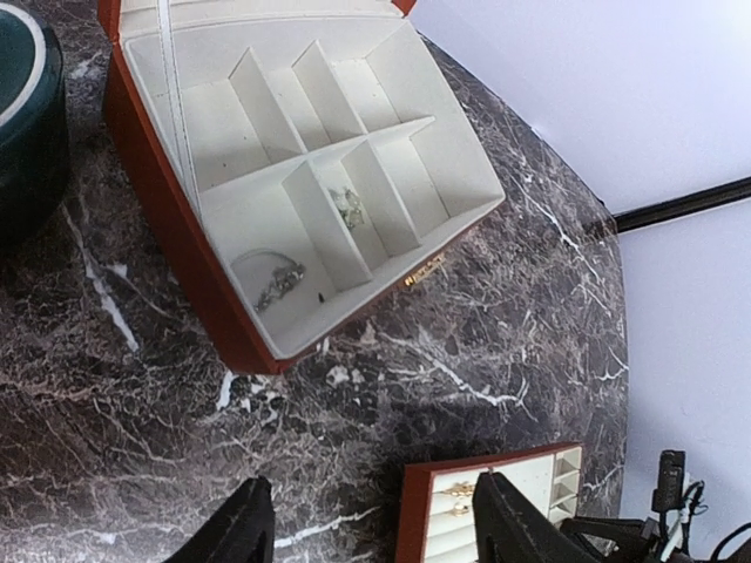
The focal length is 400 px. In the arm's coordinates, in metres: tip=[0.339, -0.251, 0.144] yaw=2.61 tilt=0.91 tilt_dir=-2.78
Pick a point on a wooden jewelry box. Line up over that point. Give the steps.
Wooden jewelry box: pixel (298, 146)
Going straight down, the gripper lands at: (216, 434)
Gap right in the picture ≈ 0.026 m
Gap up in the picture ≈ 0.159 m
Picture right, in the arm's axes = (cos(yaw), sin(yaw)) = (cos(2.61), sin(2.61)) = (-0.862, 0.507)
Picture up, in the arm's axes = (-sin(yaw), cos(yaw)) = (-0.507, -0.862)
Move = gap right * picture right + gap up * picture up = 0.026 * (-0.862, 0.507) + 0.159 * (-0.507, -0.862) = (-0.103, -0.124) m
Goal = tip + move = (0.339, -0.251) + (-0.103, -0.124) = (0.236, -0.375) m
Length of the move = sqrt((-0.103)^2 + (-0.124)^2) = 0.161 m
Lined up before moving (within 0.02 m)? 0.161 >= 0.02, so no
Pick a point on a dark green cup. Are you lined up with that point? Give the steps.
Dark green cup: pixel (35, 163)
Going straight down, the gripper lands at: (216, 434)
Gap right in the picture ≈ -0.104 m
Gap up in the picture ≈ 0.105 m
Picture right, in the arm's axes = (cos(yaw), sin(yaw)) = (cos(2.61), sin(2.61)) = (-0.862, 0.507)
Picture up, in the arm's axes = (-sin(yaw), cos(yaw)) = (-0.507, -0.862)
Move = gap right * picture right + gap up * picture up = -0.104 * (-0.862, 0.507) + 0.105 * (-0.507, -0.862) = (0.036, -0.143) m
Goal = tip + move = (0.339, -0.251) + (0.036, -0.143) = (0.375, -0.394) m
Length of the move = sqrt(0.036^2 + (-0.143)^2) = 0.147 m
Lined up (within 0.02 m)? 0.147 >= 0.02, so no
